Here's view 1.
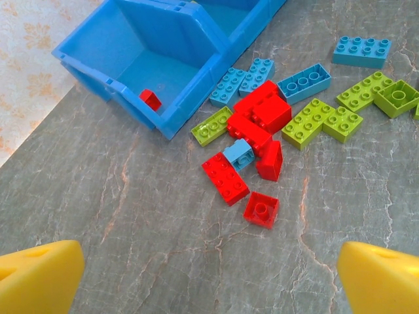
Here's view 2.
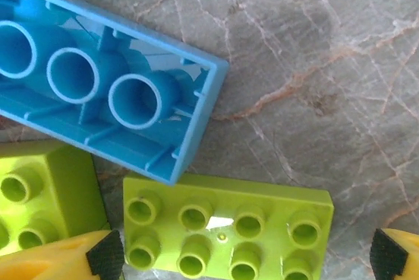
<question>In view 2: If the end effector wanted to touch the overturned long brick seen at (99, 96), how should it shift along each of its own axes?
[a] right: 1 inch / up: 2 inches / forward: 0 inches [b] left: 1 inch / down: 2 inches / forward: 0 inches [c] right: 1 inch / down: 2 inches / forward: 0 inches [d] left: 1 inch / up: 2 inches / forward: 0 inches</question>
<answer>d</answer>
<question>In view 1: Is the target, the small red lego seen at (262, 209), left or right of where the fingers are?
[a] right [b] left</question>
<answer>a</answer>
